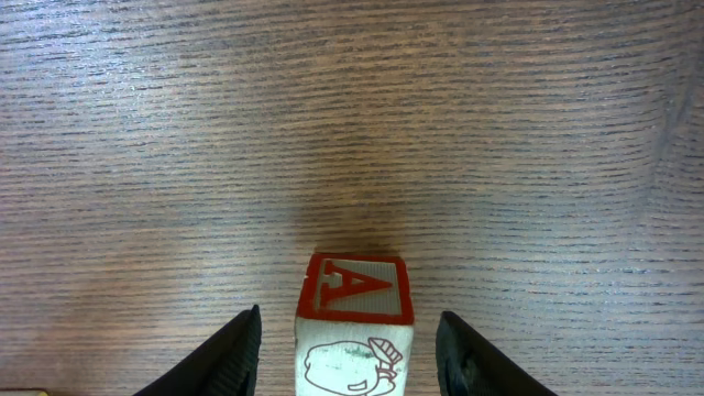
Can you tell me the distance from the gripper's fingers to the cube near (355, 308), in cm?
1.1 cm
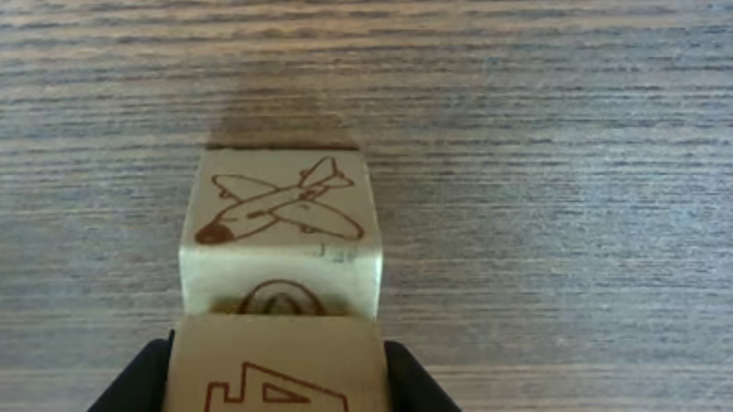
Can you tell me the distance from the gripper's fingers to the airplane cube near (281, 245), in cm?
2.2 cm
